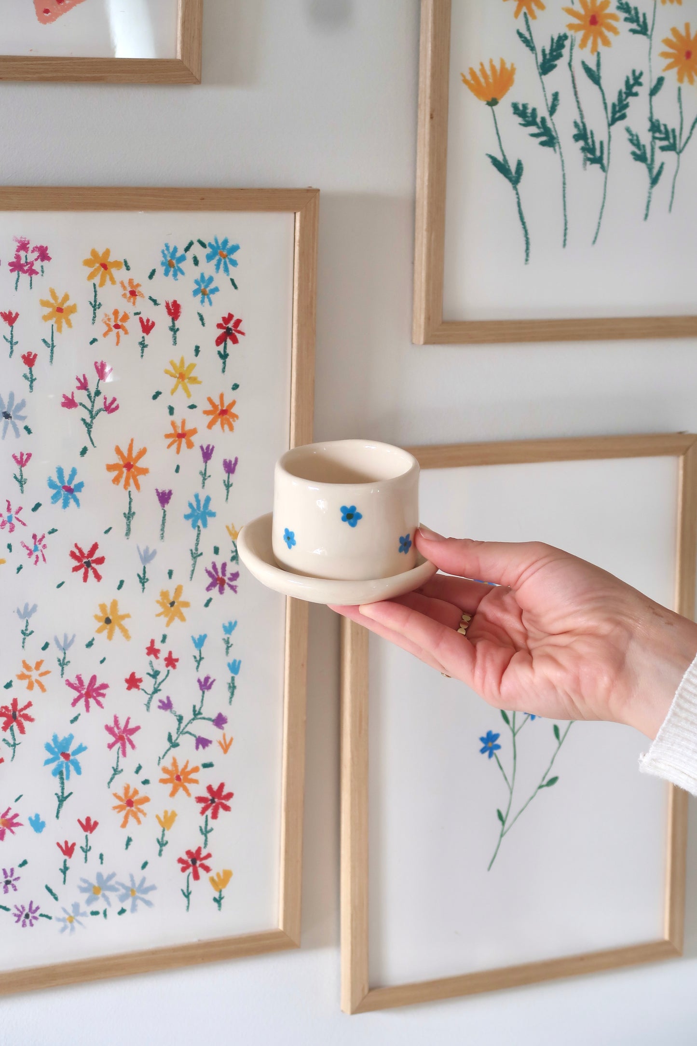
Question: Estimate the coffee cup and saucer set at (340, 525)'s real width, not how big it looks in the image. Use centimetres. Leave out the unit.
Answer: 9.6

Question: Give the depth of the coffee cup and saucer set at (340, 525) relative to the camera. Use centimetres. Leave out the unit.
Answer: 58.2

Question: Could you estimate how far the ceramic saucer at (319, 586) is from the camera (centimetres)? Leave out the unit.
Answer: 57.8

